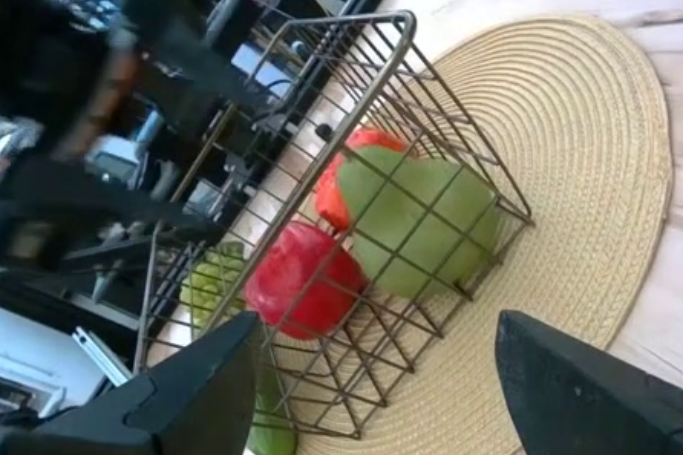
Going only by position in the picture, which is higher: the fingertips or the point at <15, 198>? the point at <15, 198>
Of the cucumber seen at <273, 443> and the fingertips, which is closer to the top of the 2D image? the fingertips
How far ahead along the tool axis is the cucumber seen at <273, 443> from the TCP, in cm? roughly 16.5cm
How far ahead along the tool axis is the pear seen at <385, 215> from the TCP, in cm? roughly 14.8cm
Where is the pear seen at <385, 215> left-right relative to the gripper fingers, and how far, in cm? right 1.5cm
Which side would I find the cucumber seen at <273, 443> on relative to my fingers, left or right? left
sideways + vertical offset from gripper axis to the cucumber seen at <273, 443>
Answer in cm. left 5.1cm, down 17.8cm
